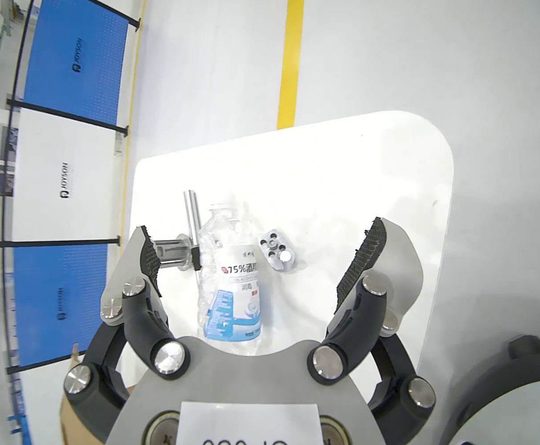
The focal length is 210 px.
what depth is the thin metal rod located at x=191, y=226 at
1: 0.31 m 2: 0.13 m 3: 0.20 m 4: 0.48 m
1
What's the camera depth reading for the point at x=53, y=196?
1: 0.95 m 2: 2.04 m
2
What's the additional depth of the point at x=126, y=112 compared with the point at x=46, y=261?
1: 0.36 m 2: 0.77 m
1
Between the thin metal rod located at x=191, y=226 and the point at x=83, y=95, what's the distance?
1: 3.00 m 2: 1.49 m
1
